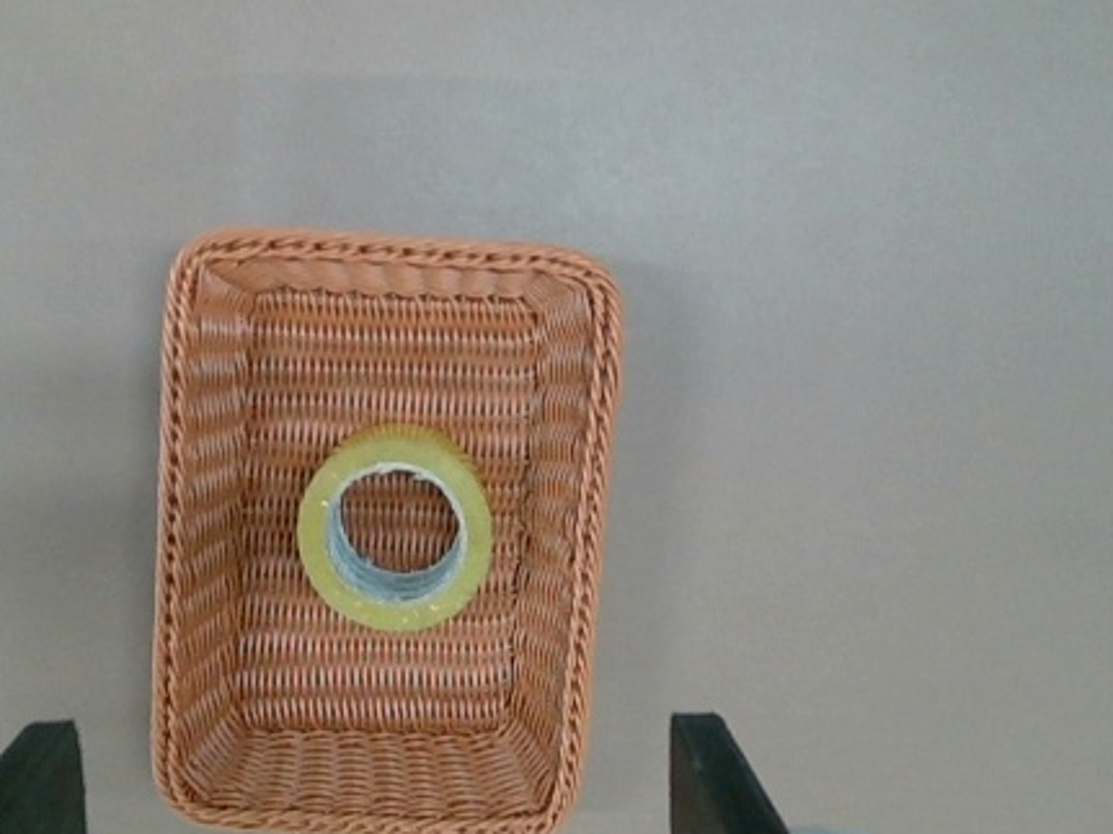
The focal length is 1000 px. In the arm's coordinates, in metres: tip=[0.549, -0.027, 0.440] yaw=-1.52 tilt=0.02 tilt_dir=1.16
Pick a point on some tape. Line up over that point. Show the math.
Tape: at (396, 528)
Where the gripper would land: (431, 394)
Error right in the image ≈ -0.022 m
Error up in the image ≈ -0.082 m
Image right, in the arm's axes = (cos(yaw), sin(yaw)) = (cos(-1.52), sin(-1.52)) = (0.051, -0.999)
Image up, in the arm's axes = (-sin(yaw), cos(yaw)) = (0.999, 0.051)
Move = error right × image right + error up × image up = -0.022 × (0.051, -0.999) + (-0.082) × (0.999, 0.051) = (-0.083, 0.018) m
Target = tip + move = (0.549, -0.027) + (-0.083, 0.018) = (0.466, -0.009) m
Distance to move = √((-0.083)² + 0.018²) = 0.085 m
Lined up before the move (within 0.02 m)? 0.085 ≥ 0.02, so no
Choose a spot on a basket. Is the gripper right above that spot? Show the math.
Basket: at (200, 522)
Where the gripper would land: (431, 394)
Error right in the image ≈ -0.131 m
Error up in the image ≈ -0.067 m
Image right, in the arm's axes = (cos(yaw), sin(yaw)) = (cos(-1.52), sin(-1.52)) = (0.051, -0.999)
Image up, in the arm's axes = (-sin(yaw), cos(yaw)) = (0.999, 0.051)
Move = error right × image right + error up × image up = -0.131 × (0.051, -0.999) + (-0.067) × (0.999, 0.051) = (-0.074, 0.127) m
Target = tip + move = (0.549, -0.027) + (-0.074, 0.127) = (0.475, 0.100) m
Distance to move = √((-0.074)² + 0.127²) = 0.147 m
Lined up (within 0.02 m)? 0.147 ≥ 0.02, so no
